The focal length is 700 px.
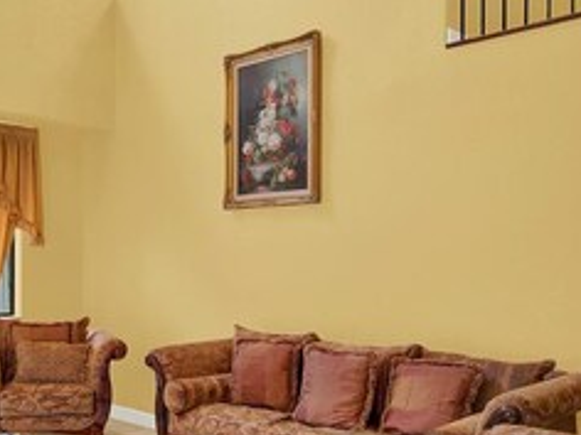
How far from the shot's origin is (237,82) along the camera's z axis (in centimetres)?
492

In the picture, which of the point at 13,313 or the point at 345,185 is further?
the point at 13,313

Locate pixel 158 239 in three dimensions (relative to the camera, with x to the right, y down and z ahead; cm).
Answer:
(-104, 18, 532)

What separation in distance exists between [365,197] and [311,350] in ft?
3.22

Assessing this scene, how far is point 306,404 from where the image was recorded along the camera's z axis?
373 centimetres

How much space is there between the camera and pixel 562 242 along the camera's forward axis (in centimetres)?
369

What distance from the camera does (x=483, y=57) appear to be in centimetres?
399

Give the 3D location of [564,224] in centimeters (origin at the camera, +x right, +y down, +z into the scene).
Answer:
(127, 6, 369)

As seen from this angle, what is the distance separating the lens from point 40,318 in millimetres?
5467

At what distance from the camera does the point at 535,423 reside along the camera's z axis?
2903mm

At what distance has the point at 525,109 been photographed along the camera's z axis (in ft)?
12.6

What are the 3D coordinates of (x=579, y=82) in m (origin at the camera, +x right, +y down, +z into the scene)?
(1.32, -0.62, 3.72)

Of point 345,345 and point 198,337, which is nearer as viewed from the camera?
point 345,345

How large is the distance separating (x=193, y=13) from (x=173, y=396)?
2.87 metres

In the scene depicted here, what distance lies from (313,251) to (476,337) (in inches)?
44.1

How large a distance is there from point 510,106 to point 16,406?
325 cm

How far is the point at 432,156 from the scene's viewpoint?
4.13 metres

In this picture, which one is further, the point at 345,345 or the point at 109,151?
the point at 109,151

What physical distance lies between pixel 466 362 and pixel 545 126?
1.22 meters

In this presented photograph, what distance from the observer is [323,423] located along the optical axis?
3.62 m

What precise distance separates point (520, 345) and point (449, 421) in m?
0.64
